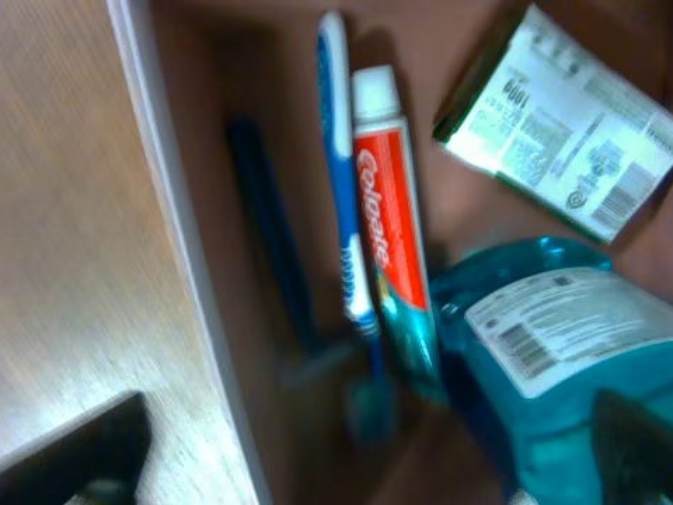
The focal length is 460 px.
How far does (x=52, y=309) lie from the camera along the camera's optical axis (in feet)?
0.680

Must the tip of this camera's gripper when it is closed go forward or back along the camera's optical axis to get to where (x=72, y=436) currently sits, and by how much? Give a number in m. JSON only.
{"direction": "back", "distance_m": 0.020}

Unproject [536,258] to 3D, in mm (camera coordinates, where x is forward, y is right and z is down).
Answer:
(190, 86, 3)

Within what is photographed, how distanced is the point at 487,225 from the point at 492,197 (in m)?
0.013

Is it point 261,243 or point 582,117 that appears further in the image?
point 261,243

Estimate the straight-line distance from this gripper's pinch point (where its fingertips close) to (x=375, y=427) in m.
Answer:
0.140

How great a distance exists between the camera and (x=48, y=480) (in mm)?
68

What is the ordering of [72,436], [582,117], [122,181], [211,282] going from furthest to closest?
[122,181], [582,117], [211,282], [72,436]

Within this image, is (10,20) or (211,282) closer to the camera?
(211,282)

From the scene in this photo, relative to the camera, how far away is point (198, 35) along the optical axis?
16.9 cm

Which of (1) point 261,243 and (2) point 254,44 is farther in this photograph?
(1) point 261,243

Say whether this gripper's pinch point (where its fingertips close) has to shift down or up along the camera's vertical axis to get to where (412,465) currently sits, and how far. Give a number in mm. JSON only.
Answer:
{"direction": "down", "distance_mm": 63}

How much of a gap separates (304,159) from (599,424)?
14.3 centimetres

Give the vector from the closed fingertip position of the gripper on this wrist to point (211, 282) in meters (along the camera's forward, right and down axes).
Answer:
(0.018, -0.035, -0.027)

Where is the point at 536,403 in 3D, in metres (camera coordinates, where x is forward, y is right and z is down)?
(0.123, 0.056, 0.042)

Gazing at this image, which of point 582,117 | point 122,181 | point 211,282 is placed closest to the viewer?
point 211,282

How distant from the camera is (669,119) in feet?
0.553

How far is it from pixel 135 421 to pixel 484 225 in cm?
16.4

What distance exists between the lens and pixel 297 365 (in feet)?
0.710

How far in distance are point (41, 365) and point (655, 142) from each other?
281mm

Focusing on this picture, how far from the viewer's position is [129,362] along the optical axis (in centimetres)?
21.8

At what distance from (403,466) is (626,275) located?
0.464 ft

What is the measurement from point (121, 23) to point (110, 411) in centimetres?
7.5

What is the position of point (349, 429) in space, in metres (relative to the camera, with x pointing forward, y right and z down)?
(0.228, 0.007, 0.089)

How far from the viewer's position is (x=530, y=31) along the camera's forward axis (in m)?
0.156

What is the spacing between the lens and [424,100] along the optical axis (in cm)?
18.6

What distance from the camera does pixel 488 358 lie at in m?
0.151
